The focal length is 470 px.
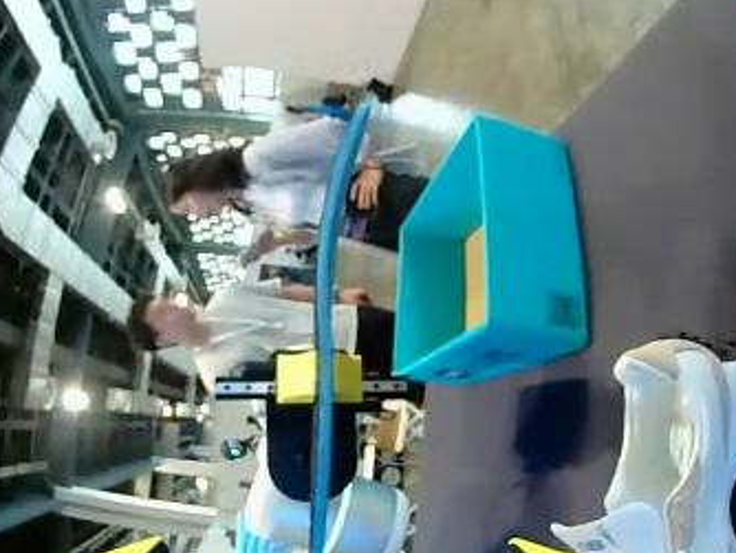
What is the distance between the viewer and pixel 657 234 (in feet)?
1.361

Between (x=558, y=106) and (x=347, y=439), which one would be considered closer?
(x=347, y=439)

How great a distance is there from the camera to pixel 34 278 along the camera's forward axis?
17.478ft

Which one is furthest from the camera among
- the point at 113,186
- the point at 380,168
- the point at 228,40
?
the point at 113,186

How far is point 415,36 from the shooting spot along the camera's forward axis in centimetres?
528.6

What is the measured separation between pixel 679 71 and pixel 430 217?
52.9cm

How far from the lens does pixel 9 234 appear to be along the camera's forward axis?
14.257 ft

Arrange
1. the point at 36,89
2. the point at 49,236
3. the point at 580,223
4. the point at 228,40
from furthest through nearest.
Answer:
the point at 228,40
the point at 49,236
the point at 36,89
the point at 580,223

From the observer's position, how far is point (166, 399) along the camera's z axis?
279.15 inches

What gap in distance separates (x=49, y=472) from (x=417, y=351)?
7214mm

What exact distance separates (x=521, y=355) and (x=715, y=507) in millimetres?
361

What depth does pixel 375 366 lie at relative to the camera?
1.729 metres

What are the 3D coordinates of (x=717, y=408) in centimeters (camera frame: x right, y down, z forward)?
(24.3, 7.4, 24.5)

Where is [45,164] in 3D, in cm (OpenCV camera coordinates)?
(-421.3, -177.0, 504.2)

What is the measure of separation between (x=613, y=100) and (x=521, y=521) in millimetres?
574

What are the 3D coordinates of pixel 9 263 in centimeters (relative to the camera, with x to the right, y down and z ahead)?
(-463.2, -45.6, 479.5)

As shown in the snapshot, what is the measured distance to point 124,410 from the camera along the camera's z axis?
6778 mm

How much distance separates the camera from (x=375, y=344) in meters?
1.726

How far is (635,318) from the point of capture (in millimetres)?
431

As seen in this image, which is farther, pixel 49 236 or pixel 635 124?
pixel 49 236

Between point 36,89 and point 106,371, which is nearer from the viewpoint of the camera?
point 36,89

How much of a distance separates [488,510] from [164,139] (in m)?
7.936

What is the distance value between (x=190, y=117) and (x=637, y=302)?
7.677m
